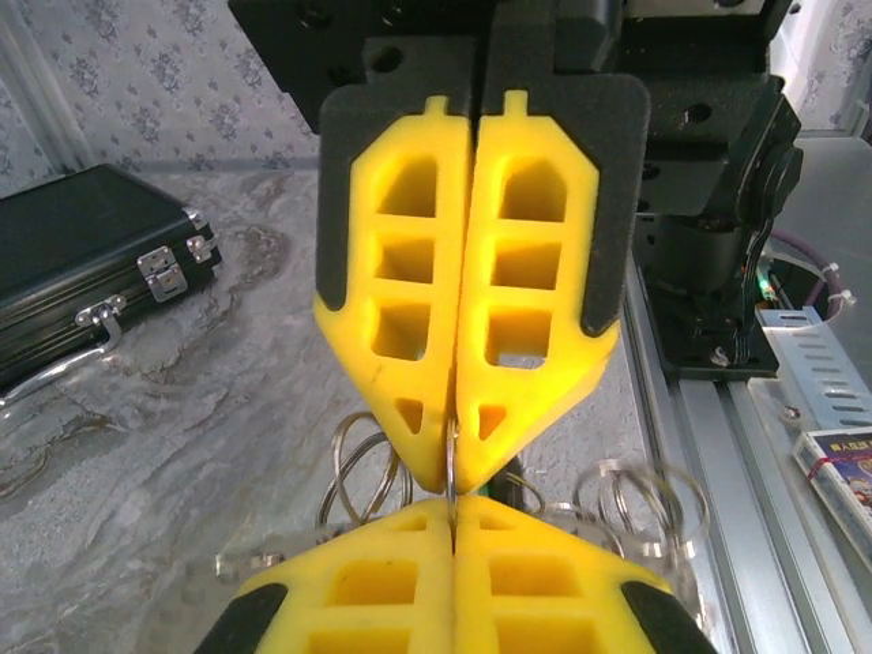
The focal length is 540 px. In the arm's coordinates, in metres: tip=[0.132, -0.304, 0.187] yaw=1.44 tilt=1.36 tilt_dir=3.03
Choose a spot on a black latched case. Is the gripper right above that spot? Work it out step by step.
Black latched case: at (98, 248)
Where the gripper would land: (450, 529)
Error right in the picture ~ -0.269 m
Error up in the picture ~ 0.292 m
Picture right, in the arm's axes = (cos(yaw), sin(yaw)) = (cos(1.44), sin(1.44)) = (0.130, 0.991)
Picture up, in the arm's axes = (-sin(yaw), cos(yaw)) = (-0.991, 0.130)
Move = error right * picture right + error up * picture up = -0.269 * (0.130, 0.991) + 0.292 * (-0.991, 0.130) = (-0.324, -0.229) m
Target = tip + move = (0.132, -0.304) + (-0.324, -0.229) = (-0.192, -0.533) m
Distance to move = sqrt((-0.324)**2 + (-0.229)**2) = 0.397 m
Lined up (within 0.02 m)? 0.397 >= 0.02, so no
